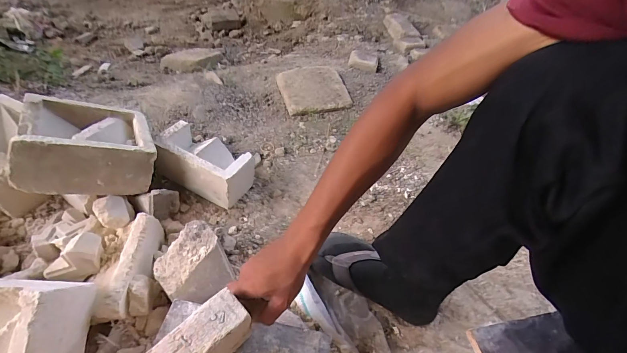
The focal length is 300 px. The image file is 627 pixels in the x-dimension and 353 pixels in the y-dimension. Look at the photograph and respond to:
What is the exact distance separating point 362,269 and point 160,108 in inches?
26.66

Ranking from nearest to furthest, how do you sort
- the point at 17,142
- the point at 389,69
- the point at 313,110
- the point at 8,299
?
the point at 8,299 → the point at 17,142 → the point at 313,110 → the point at 389,69

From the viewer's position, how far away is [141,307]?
0.471 m

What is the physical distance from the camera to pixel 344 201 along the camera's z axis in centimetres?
39.2

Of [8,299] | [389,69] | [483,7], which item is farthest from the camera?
[483,7]

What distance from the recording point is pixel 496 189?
0.863 ft

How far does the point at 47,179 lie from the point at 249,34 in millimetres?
1422

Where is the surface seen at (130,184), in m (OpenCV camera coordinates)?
(-0.350, 0.016, 0.578)

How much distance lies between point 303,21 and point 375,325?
1.547 metres

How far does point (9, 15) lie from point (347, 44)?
150.9cm

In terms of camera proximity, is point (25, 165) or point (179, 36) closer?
point (25, 165)

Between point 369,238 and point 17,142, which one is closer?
point 17,142

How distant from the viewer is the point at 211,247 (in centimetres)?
51.0

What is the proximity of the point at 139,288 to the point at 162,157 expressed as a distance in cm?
28.0

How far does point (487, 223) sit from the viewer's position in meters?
0.278

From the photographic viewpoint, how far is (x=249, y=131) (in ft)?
2.749

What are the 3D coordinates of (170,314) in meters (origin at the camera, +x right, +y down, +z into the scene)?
(-0.214, 0.207, 0.454)

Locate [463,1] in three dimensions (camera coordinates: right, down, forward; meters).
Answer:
(0.958, -1.119, 1.935)

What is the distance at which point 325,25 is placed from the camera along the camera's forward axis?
4.912 feet

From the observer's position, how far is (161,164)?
2.179 ft

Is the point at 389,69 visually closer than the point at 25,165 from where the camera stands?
No

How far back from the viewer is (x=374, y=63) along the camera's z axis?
3.730 ft

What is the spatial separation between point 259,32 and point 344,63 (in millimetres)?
756
